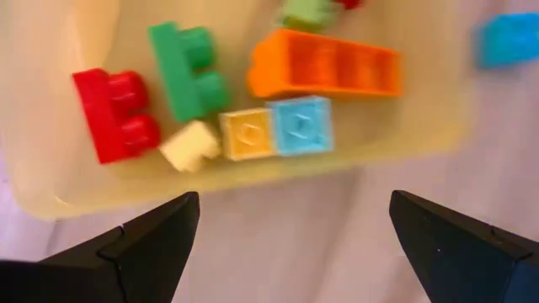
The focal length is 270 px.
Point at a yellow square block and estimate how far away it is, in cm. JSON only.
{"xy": [247, 134], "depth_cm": 18.0}
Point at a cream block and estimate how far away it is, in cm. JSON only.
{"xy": [189, 145], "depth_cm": 18.1}
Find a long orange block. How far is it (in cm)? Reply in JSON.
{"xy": [324, 65], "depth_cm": 16.7}
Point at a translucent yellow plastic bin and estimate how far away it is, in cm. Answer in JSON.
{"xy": [50, 198], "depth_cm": 21.9}
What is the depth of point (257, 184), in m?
0.22
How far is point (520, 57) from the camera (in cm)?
18.7
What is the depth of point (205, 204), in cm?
21.7
